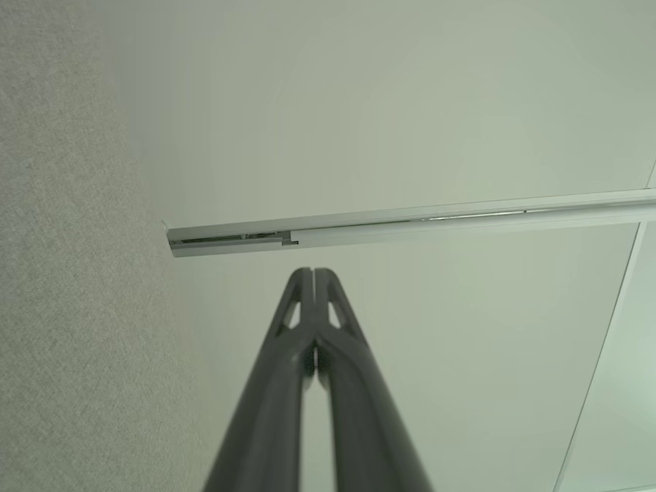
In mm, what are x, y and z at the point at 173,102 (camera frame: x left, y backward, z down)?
(272, -650, -254)

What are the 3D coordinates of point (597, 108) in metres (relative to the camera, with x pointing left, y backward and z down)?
(-0.536, -0.728, -0.274)

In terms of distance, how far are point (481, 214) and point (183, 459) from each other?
723mm

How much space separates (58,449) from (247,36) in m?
0.625

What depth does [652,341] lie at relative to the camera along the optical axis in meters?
1.001

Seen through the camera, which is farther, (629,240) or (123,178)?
(629,240)

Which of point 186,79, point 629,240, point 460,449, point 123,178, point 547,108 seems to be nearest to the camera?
point 123,178

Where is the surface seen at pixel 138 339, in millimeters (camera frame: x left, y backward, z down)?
(162, -311, 80)

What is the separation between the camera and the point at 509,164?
30.12 inches

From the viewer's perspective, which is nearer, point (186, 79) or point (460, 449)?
point (186, 79)

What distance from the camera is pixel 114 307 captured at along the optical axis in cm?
28.0

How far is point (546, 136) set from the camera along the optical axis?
2.448 feet

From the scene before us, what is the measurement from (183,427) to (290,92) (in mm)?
551

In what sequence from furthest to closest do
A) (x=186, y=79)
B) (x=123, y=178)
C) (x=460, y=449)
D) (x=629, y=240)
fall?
(x=460, y=449) > (x=629, y=240) > (x=186, y=79) > (x=123, y=178)

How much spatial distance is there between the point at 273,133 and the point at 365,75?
0.195 meters

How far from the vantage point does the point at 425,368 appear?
3.212 ft

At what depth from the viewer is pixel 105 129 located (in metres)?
0.307

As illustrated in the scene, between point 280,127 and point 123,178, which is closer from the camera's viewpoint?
point 123,178

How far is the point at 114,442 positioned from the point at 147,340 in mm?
92

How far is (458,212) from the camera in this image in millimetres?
807

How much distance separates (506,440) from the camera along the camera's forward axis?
114.6 centimetres

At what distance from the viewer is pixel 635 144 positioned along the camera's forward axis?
76.9 cm

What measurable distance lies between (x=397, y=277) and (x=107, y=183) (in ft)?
2.163
